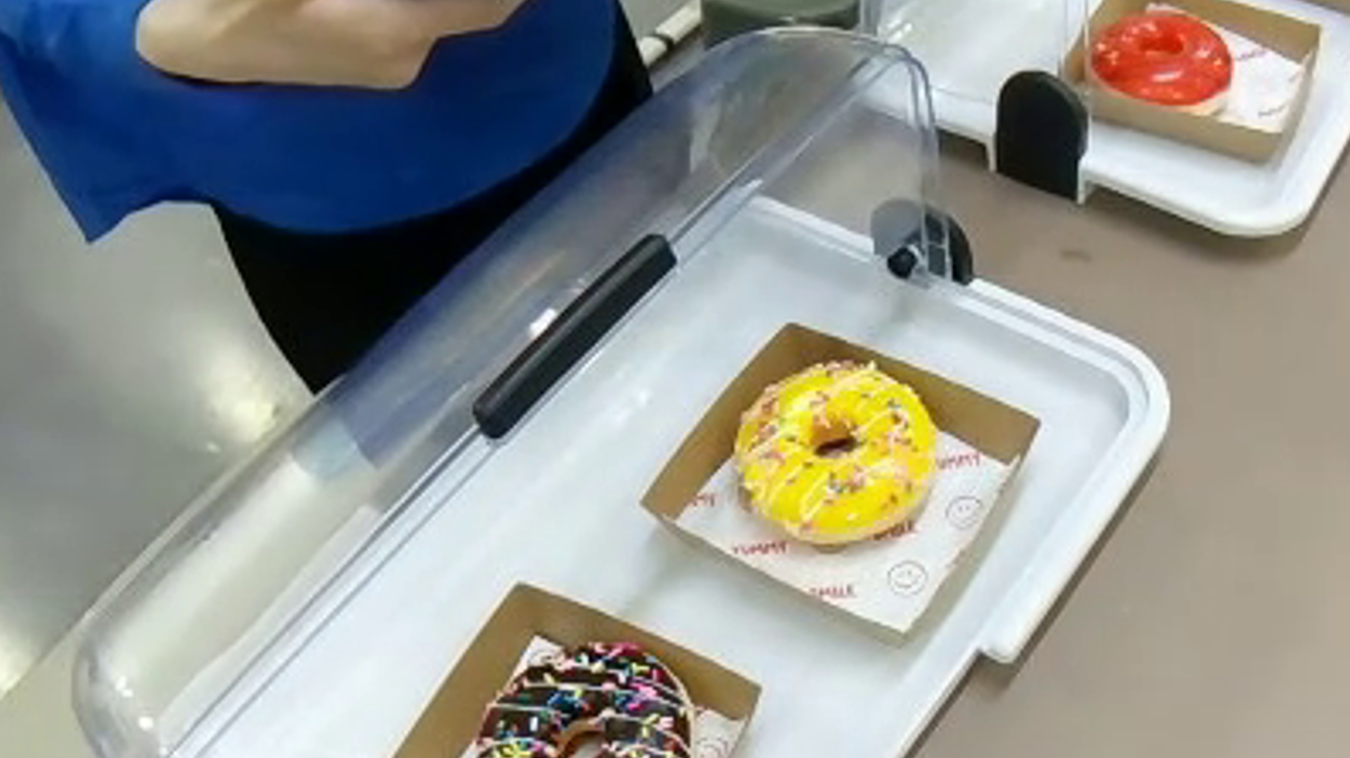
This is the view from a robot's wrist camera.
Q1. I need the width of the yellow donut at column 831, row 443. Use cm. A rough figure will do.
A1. approximately 9 cm

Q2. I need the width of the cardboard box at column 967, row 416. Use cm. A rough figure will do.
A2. approximately 14 cm

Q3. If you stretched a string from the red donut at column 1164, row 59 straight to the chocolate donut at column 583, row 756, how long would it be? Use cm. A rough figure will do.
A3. approximately 53 cm

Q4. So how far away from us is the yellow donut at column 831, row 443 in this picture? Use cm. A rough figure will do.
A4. approximately 58 cm

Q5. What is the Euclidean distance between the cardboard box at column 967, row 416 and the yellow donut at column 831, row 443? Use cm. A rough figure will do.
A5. approximately 7 cm

